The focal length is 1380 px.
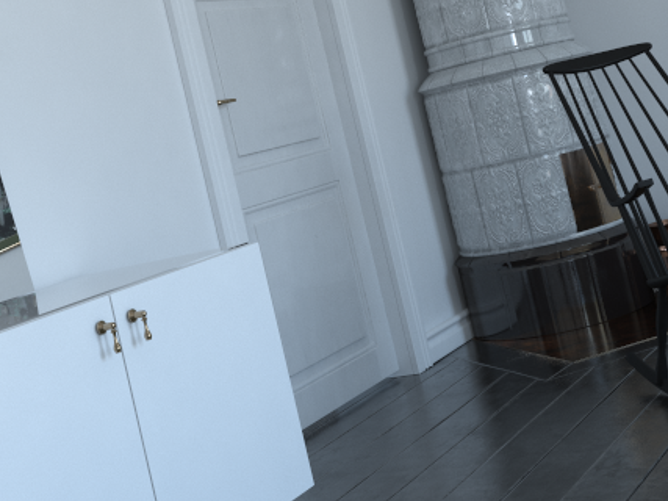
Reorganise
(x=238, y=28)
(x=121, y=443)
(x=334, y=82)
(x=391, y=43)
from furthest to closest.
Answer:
(x=391, y=43), (x=334, y=82), (x=238, y=28), (x=121, y=443)

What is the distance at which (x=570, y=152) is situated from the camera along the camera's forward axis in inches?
210

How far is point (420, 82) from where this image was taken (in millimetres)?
5712

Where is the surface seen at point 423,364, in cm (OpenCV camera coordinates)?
(34, 42, 525)

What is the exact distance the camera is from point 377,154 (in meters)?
5.21

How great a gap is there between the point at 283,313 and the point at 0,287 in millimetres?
1419

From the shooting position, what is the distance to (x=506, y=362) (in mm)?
5041

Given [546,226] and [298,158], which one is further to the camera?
[546,226]

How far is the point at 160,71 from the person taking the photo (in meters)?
4.14

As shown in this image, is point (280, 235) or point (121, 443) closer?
point (121, 443)

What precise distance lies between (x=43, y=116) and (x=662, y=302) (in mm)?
1801

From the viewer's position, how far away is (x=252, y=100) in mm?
4663

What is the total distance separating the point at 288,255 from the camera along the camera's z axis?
4.71 metres

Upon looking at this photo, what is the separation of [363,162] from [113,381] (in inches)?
95.4

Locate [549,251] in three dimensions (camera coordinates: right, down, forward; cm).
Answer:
(83, 0, 531)

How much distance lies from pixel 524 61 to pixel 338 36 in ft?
2.42

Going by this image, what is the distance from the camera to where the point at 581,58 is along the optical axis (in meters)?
4.33

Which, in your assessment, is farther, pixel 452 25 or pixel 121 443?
pixel 452 25

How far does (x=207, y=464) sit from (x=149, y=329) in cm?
34

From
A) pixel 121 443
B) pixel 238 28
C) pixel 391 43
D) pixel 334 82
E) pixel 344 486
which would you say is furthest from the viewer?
pixel 391 43

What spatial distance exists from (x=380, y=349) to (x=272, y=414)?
182 centimetres

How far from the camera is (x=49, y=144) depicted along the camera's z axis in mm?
3662

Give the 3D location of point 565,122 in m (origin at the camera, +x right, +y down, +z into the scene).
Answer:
(0.90, -0.49, 5.32)
